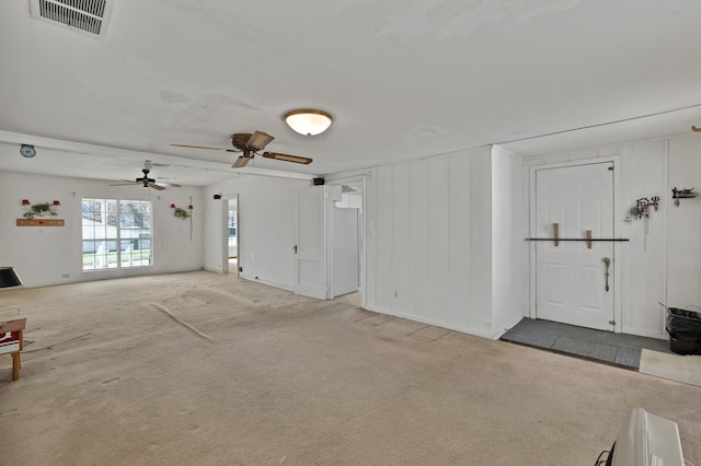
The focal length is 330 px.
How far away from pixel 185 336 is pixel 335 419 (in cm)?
270

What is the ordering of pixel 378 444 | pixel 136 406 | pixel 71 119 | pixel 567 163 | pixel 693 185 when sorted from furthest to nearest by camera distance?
1. pixel 567 163
2. pixel 693 185
3. pixel 71 119
4. pixel 136 406
5. pixel 378 444

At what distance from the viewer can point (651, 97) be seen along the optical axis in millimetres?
2666

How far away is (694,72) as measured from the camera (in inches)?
87.7

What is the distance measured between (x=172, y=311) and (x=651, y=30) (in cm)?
631

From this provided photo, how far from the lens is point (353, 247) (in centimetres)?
683

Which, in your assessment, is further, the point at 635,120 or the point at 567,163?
the point at 567,163

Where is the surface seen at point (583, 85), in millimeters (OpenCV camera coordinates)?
(1708, -1081, 2424)

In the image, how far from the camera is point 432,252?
472 cm

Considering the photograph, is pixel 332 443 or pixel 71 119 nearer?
pixel 332 443

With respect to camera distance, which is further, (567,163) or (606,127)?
(567,163)

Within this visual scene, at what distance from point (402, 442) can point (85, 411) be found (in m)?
2.42

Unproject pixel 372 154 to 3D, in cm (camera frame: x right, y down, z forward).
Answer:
(31, -110, 462)

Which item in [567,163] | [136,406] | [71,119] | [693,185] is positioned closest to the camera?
[136,406]

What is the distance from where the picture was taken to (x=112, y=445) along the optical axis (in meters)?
2.16

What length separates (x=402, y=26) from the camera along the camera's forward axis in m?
1.71

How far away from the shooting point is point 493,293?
4.13 meters

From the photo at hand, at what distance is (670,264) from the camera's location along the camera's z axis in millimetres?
3916

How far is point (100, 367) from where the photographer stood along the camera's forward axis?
132 inches

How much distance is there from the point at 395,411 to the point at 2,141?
15.7 ft

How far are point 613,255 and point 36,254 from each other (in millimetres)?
10945

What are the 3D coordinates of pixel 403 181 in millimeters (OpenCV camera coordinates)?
(812, -795, 5047)

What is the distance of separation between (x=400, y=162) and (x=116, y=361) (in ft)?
14.2
